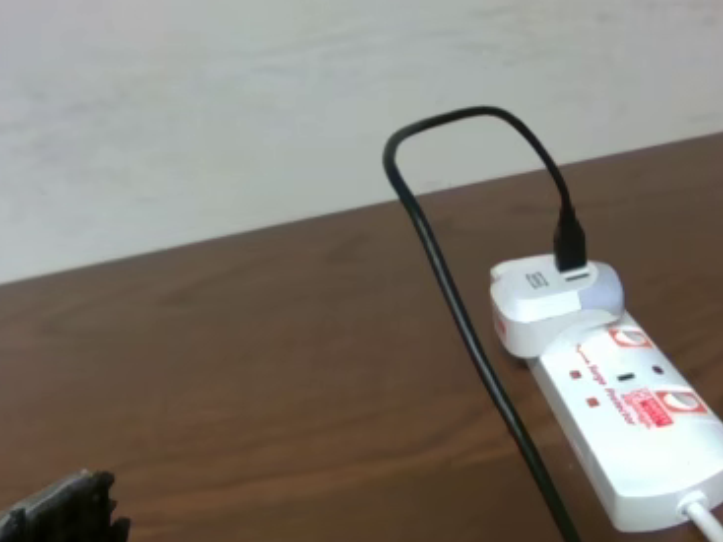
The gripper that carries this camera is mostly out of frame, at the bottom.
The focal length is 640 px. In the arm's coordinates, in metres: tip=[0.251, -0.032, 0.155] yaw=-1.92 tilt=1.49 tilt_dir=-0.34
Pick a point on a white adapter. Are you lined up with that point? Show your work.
White adapter: pixel (550, 298)
Where the gripper would land, going straight down: below the image
Gap right in the image ≈ 0.055 m
Gap up in the image ≈ 0.226 m
Image right, in the arm's axes = (cos(yaw), sin(yaw)) = (cos(-1.92), sin(-1.92)) = (-0.342, -0.940)
Image up, in the arm's axes = (-sin(yaw), cos(yaw)) = (0.940, -0.342)
Move = gap right * image right + gap up * image up = 0.055 * (-0.342, -0.940) + 0.226 * (0.940, -0.342) = (0.194, -0.129) m
Goal = tip + move = (0.251, -0.032) + (0.194, -0.129) = (0.445, -0.161) m
Length of the move = sqrt(0.194^2 + (-0.129)^2) = 0.233 m
Lined up (within 0.02 m)? 0.233 >= 0.02, so no
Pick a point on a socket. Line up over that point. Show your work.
Socket: pixel (633, 416)
Where the gripper would land, going straight down: below the image
Gap right in the image ≈ 0.079 m
Gap up in the image ≈ 0.164 m
Image right, in the arm's axes = (cos(yaw), sin(yaw)) = (cos(-1.92), sin(-1.92)) = (-0.342, -0.940)
Image up, in the arm's axes = (-sin(yaw), cos(yaw)) = (0.940, -0.342)
Move = gap right * image right + gap up * image up = 0.079 * (-0.342, -0.940) + 0.164 * (0.940, -0.342) = (0.127, -0.130) m
Goal = tip + move = (0.251, -0.032) + (0.127, -0.130) = (0.378, -0.162) m
Length of the move = sqrt(0.127^2 + (-0.130)^2) = 0.182 m
Lined up already (within 0.02 m)? 0.182 >= 0.02, so no
